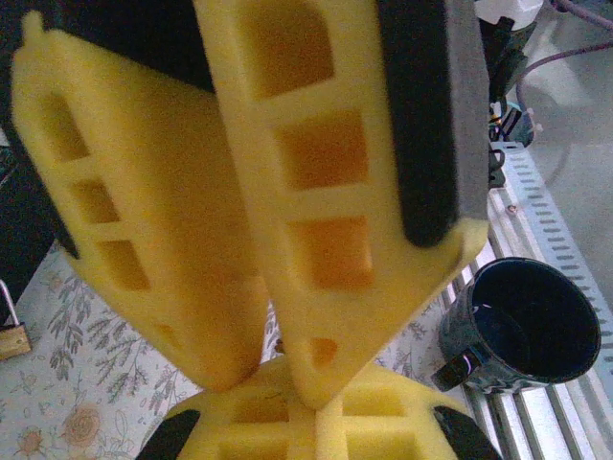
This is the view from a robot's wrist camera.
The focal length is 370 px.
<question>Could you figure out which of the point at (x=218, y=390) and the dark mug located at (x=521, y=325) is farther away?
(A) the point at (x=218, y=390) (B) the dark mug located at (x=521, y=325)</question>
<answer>(B) the dark mug located at (x=521, y=325)</answer>
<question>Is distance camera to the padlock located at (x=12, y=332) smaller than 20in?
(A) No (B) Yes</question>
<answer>(B) Yes</answer>
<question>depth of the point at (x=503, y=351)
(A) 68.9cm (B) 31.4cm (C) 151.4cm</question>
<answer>(B) 31.4cm</answer>
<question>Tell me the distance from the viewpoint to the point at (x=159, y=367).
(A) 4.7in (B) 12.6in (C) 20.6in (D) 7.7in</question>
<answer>(B) 12.6in</answer>
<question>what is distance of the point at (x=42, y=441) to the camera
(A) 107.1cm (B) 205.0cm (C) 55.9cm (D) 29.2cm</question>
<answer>(D) 29.2cm</answer>
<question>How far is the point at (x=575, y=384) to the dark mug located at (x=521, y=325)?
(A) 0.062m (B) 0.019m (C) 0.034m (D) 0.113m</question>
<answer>(A) 0.062m</answer>
